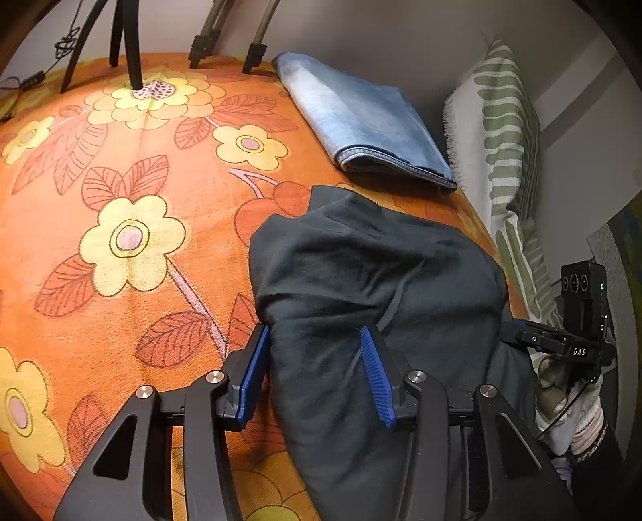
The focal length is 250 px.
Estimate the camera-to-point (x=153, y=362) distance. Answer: 94mm.
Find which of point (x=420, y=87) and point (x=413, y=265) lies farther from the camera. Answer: Point (x=420, y=87).
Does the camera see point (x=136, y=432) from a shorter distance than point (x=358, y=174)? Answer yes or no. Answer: Yes.
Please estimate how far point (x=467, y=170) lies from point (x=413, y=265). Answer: 510mm.
